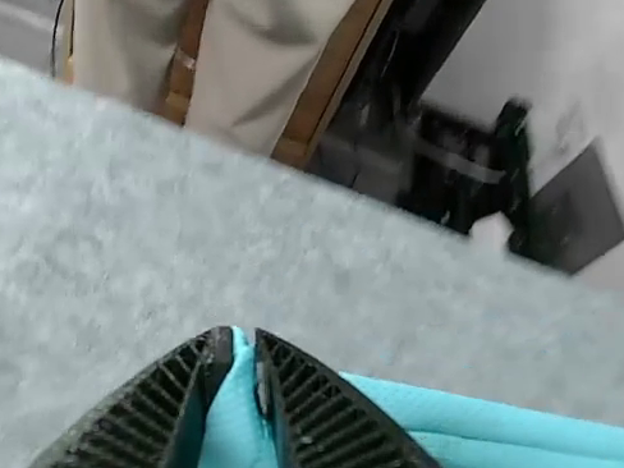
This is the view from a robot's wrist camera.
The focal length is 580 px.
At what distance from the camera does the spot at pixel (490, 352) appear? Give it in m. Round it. 0.31
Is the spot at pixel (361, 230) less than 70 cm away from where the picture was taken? Yes.
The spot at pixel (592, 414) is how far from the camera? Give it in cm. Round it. 30
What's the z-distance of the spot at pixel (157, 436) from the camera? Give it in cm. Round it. 9
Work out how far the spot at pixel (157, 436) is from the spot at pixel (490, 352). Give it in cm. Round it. 25
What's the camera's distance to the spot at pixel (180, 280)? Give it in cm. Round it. 29
